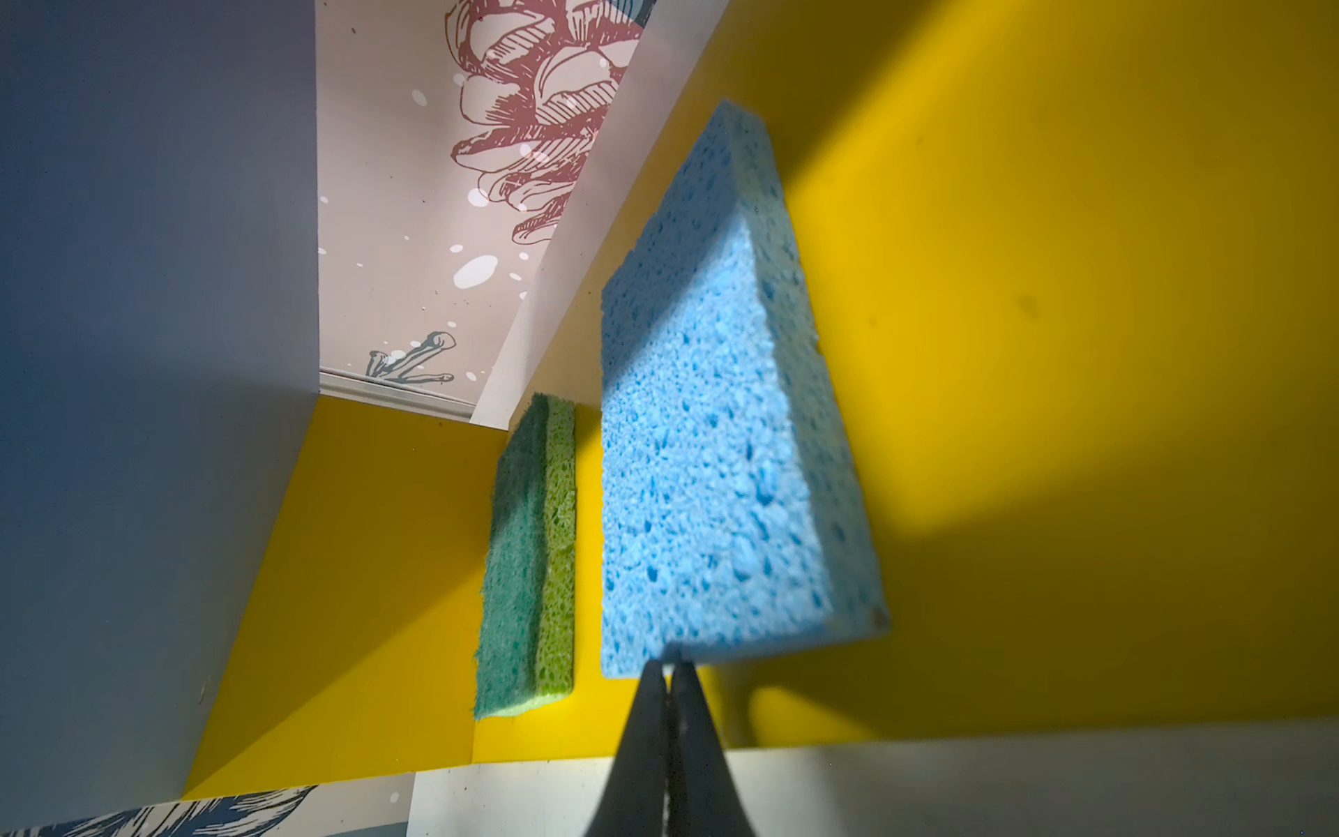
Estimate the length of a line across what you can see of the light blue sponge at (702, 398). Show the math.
True span: about 11.4 cm
Edges: (667, 192), (748, 657)
Span in the image = sqrt((748 - 667)^2 + (657 - 192)^2) = 472 px
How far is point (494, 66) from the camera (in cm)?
34.6
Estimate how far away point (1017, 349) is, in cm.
6.3
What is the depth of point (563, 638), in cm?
16.6
